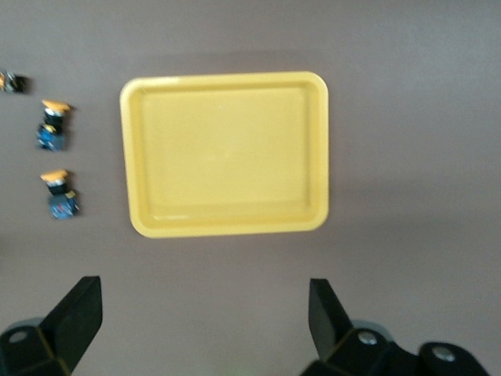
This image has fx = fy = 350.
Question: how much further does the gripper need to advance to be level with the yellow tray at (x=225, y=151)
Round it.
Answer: 18 in

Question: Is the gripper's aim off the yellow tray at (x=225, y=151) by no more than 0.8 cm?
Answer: no

